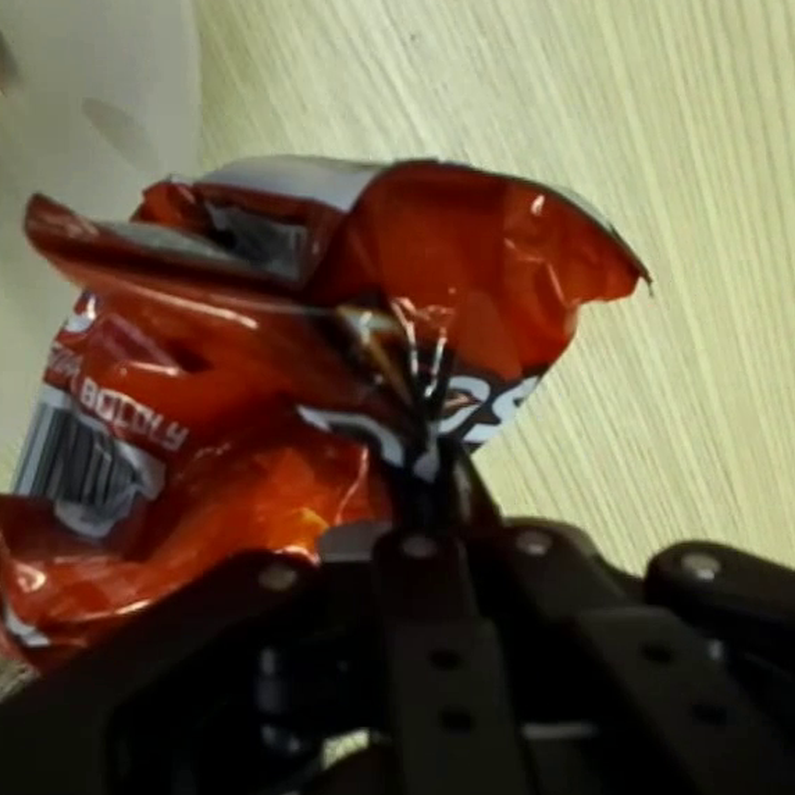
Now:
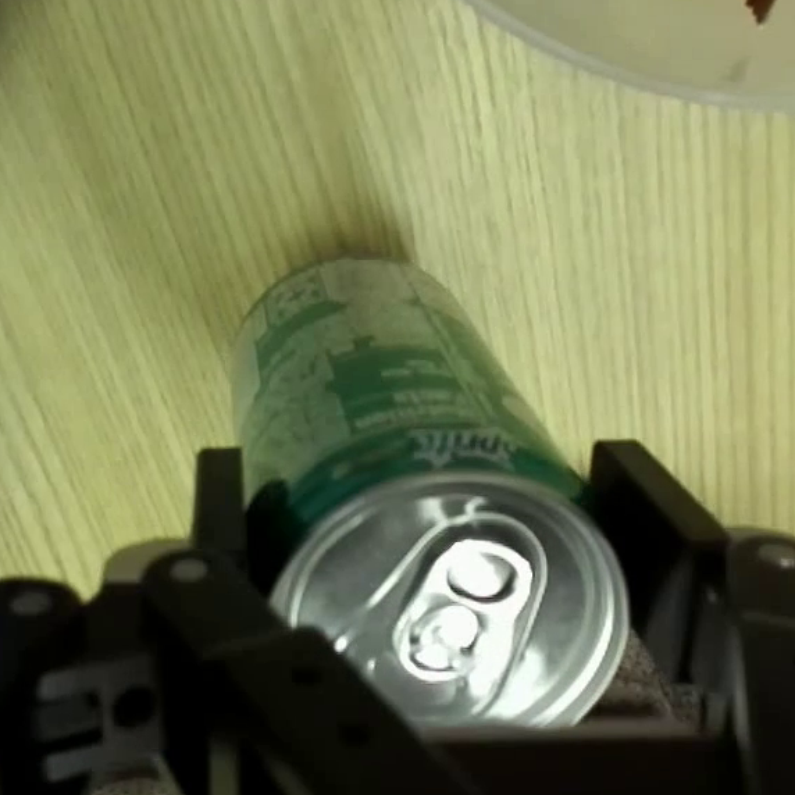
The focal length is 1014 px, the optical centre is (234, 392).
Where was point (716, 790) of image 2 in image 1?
on the gripper
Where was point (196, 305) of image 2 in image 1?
out of view
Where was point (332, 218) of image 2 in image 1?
out of view
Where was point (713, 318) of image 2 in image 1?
hidden
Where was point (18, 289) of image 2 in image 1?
out of view
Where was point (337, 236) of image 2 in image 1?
out of view
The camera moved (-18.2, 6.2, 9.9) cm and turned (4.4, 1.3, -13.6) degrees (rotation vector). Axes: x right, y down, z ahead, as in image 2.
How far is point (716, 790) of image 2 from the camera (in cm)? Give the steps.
Match in image 1: it moves with the camera, so can't triangulate
Depth ≈ 8.7 cm
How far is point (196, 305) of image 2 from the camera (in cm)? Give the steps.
Match in image 1: out of view, so can't triangulate
Depth ≈ 25.8 cm
